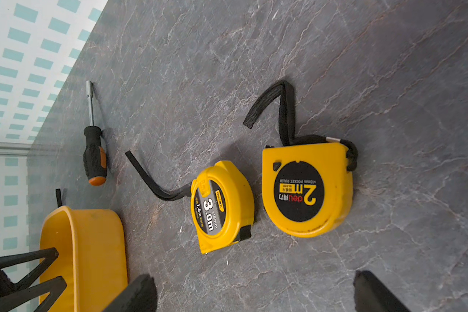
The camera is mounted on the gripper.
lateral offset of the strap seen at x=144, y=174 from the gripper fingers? 140mm left
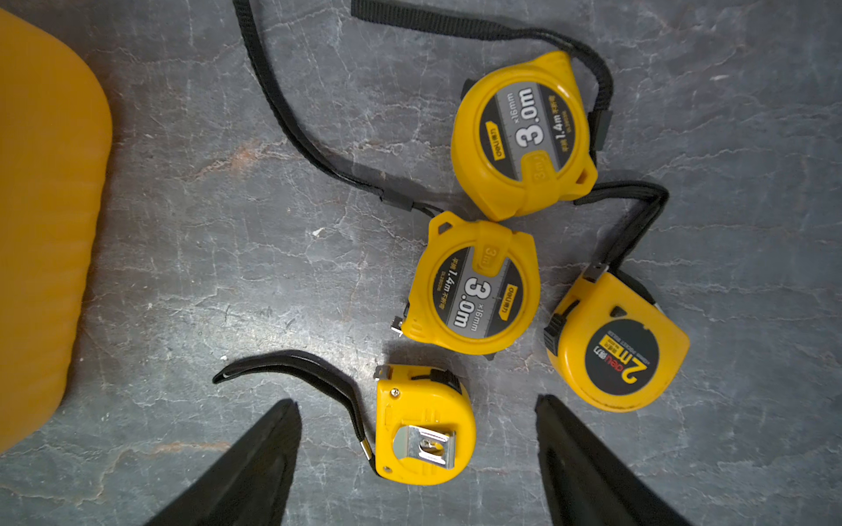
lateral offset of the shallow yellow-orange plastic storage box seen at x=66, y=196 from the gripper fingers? 180mm left
